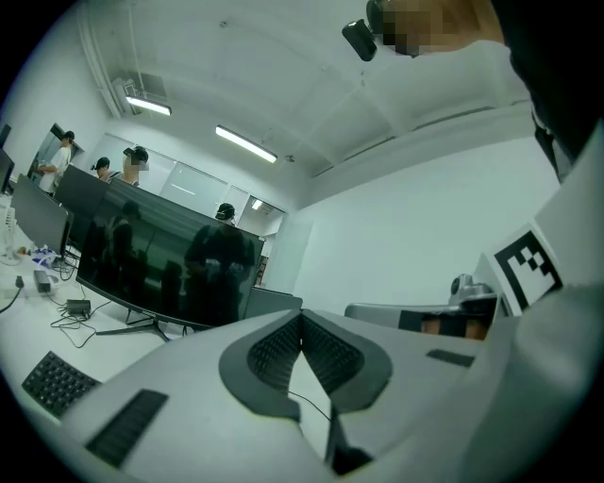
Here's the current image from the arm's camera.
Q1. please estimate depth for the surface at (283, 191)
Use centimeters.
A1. Roughly 320.6 centimeters.

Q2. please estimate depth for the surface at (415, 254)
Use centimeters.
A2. Roughly 111.3 centimeters.

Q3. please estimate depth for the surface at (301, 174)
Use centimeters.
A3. Roughly 338.7 centimeters.

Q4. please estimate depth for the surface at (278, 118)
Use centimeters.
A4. Roughly 204.7 centimeters.

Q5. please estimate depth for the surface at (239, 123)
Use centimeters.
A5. Roughly 222.0 centimeters.

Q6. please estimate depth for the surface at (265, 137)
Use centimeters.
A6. Roughly 243.7 centimeters.

